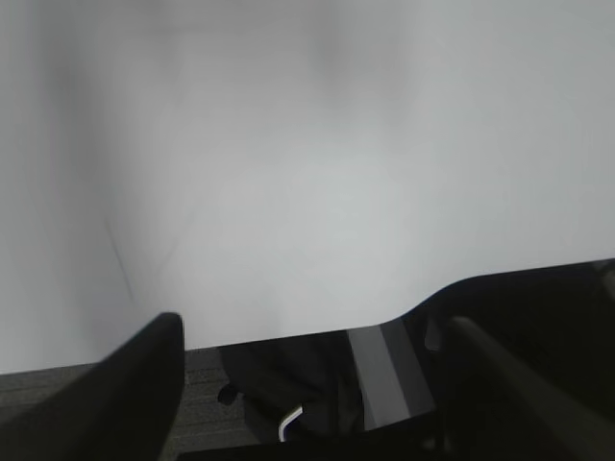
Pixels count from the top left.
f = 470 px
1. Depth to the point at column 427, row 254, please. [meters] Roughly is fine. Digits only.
0.26
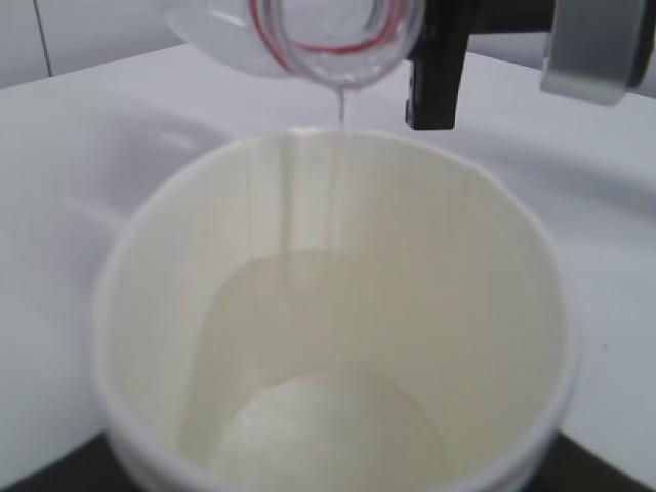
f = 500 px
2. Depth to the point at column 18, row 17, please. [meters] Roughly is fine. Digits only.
0.38
